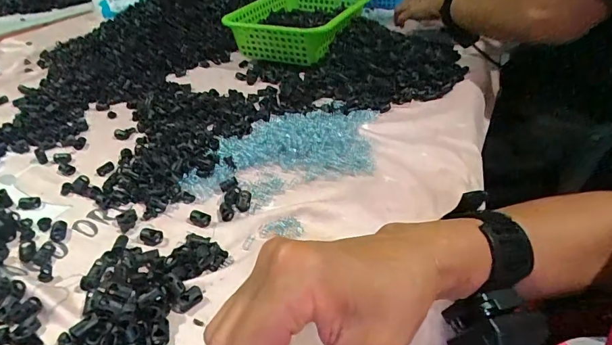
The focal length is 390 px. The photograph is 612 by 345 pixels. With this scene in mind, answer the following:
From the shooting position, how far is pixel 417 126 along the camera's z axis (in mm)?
528

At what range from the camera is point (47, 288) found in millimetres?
316

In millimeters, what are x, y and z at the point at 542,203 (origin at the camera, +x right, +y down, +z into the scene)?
(172, 22, 298)

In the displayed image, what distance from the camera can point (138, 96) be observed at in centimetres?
60.7

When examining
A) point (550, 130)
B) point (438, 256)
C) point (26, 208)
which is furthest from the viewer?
point (550, 130)

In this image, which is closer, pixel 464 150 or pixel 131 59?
pixel 464 150

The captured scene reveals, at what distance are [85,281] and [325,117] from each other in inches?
13.61

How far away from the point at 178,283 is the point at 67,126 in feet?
1.200

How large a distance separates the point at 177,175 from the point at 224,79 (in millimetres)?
294

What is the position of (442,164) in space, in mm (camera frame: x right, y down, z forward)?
(155, -9, 460)

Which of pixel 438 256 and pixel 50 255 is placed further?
pixel 50 255

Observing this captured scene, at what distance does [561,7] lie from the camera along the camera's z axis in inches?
22.32

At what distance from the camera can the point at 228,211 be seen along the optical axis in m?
0.390

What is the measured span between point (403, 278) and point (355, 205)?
0.212 meters

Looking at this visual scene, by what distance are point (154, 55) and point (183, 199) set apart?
1.325 feet

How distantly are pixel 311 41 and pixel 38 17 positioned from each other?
0.896 metres

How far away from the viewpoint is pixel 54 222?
38.5cm

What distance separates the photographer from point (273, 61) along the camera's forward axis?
71.7 cm

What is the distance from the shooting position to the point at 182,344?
28.5 centimetres

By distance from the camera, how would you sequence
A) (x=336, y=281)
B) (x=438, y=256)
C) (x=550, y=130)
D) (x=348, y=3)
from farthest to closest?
1. (x=348, y=3)
2. (x=550, y=130)
3. (x=438, y=256)
4. (x=336, y=281)

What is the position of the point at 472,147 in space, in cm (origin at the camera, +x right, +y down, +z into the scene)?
(20.0, -3.1, 48.5)

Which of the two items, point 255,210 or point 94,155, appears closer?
point 255,210

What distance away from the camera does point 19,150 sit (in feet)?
1.631
